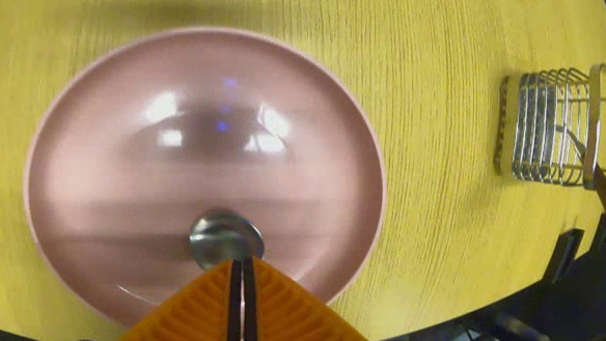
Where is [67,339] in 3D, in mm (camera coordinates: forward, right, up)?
(180, -170, -166)

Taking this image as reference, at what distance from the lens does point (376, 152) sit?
192 mm

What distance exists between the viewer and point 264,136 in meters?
0.187

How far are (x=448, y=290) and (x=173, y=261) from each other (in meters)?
0.244

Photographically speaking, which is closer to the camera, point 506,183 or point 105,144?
point 105,144

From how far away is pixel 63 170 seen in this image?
0.500 ft

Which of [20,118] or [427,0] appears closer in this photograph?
[20,118]

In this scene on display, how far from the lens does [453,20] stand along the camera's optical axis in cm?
22.6

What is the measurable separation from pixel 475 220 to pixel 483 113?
10.4 cm

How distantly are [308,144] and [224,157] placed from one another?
49 millimetres

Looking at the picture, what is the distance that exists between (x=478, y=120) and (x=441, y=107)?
0.045 meters

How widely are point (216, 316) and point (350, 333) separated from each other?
46 mm

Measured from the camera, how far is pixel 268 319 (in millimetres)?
106

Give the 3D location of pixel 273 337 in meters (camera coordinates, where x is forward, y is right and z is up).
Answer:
(0.095, -0.007, -0.063)

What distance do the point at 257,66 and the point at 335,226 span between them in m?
0.117

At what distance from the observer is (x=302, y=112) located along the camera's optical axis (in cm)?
18.5

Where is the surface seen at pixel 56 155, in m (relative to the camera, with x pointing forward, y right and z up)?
(0.147, -0.134, 0.004)

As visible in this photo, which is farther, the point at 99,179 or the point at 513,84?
the point at 513,84

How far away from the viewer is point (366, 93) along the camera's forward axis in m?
0.210

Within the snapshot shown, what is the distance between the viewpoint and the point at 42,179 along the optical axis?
0.469ft

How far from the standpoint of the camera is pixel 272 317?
0.107 m
